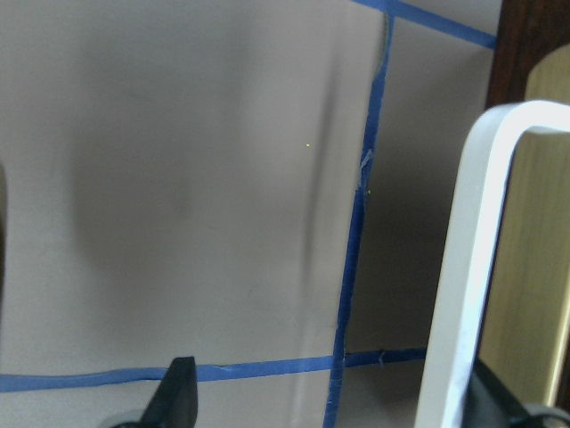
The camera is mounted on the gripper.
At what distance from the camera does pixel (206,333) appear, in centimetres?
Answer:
26.3 cm
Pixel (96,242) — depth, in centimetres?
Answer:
22.7 cm
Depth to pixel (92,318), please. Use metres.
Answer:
0.234 m
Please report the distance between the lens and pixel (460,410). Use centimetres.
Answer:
13.6 cm
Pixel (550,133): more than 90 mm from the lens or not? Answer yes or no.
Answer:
yes
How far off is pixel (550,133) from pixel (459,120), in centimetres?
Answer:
14.3 cm
